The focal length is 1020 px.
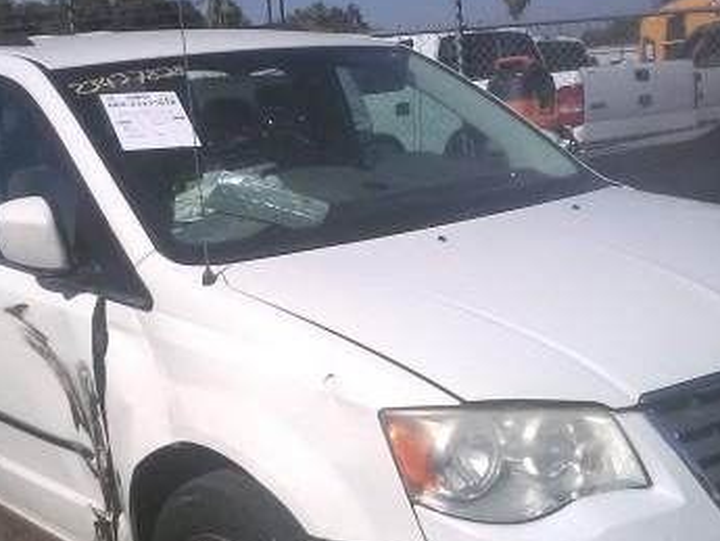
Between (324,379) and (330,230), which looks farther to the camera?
(330,230)

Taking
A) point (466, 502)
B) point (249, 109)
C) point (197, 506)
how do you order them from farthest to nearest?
point (249, 109) → point (197, 506) → point (466, 502)

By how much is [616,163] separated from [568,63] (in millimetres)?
11083

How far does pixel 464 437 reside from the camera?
2099 mm

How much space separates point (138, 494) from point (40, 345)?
0.56m

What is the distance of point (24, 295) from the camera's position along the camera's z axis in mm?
2983

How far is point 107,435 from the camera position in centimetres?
275

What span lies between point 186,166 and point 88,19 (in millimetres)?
6621

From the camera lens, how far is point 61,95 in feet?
9.88

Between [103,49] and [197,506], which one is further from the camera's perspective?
[103,49]

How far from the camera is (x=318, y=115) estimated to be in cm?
351

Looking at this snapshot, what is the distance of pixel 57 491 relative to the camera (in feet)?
9.98

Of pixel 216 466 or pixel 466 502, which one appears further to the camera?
pixel 216 466

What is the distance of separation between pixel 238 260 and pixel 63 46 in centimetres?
128

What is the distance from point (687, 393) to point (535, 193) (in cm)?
116

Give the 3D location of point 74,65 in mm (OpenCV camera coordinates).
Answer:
(-894, -639, 3154)

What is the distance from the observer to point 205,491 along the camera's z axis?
244 centimetres

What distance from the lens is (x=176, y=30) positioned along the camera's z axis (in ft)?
13.1

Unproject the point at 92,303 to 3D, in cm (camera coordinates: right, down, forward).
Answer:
(-73, 9, 276)

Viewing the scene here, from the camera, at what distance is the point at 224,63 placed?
340 centimetres

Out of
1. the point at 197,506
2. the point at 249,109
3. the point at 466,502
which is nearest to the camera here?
the point at 466,502

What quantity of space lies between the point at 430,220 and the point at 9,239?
116 cm

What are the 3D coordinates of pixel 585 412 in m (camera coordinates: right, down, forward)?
(0.46, 0.29, 2.12)
